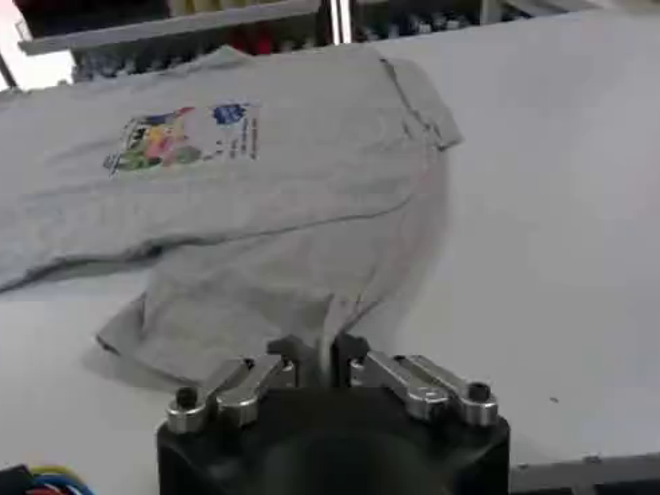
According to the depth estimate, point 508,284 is 23.9 cm from the camera.
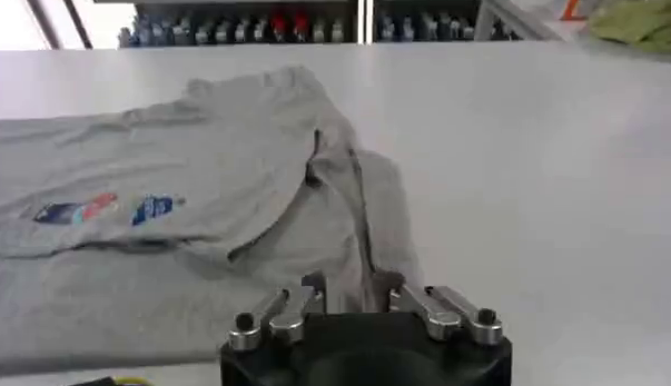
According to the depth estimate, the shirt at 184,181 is 37.4 cm from the camera.
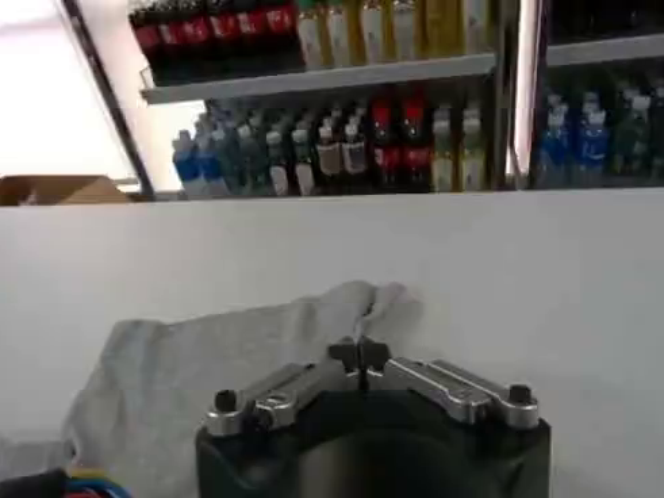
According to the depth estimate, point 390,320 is 24.2 cm from the camera.
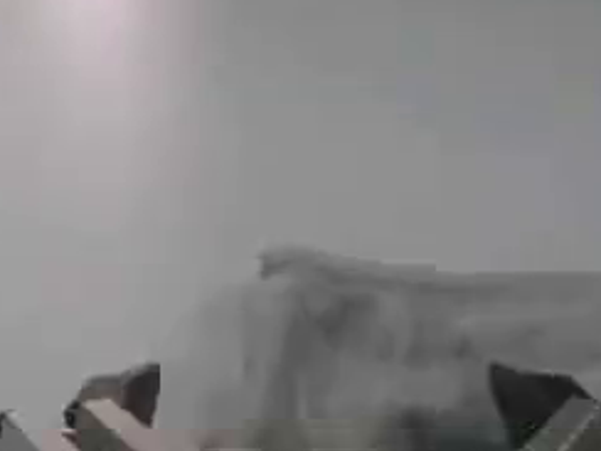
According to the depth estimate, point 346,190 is 35.5 cm from the camera.
